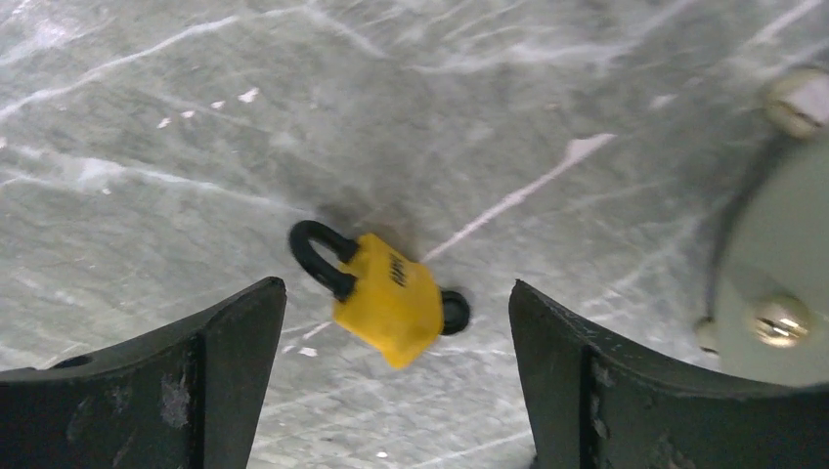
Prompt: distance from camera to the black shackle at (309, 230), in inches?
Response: 6.3 in.

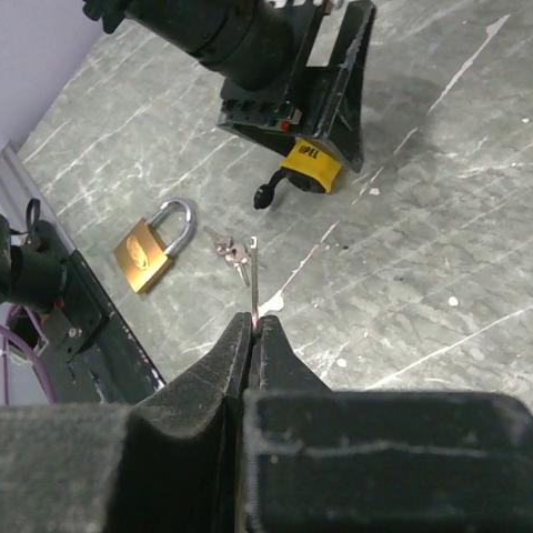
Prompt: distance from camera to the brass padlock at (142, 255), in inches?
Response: 19.6 in.

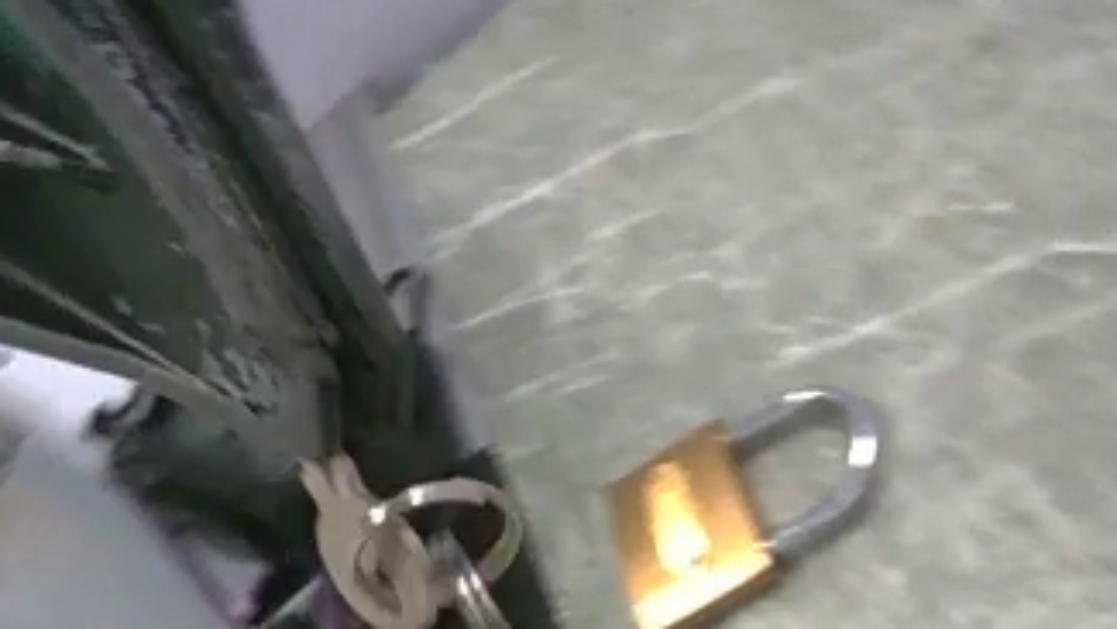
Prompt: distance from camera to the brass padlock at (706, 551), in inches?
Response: 19.9 in.

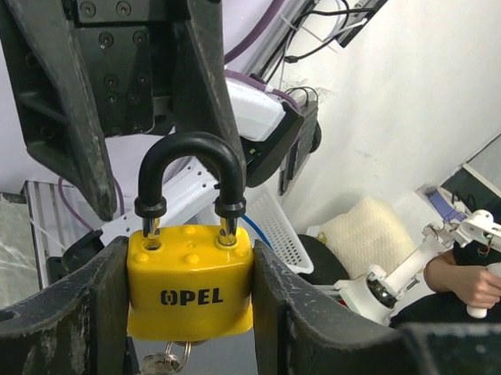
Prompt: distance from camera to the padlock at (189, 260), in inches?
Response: 4.9 in.

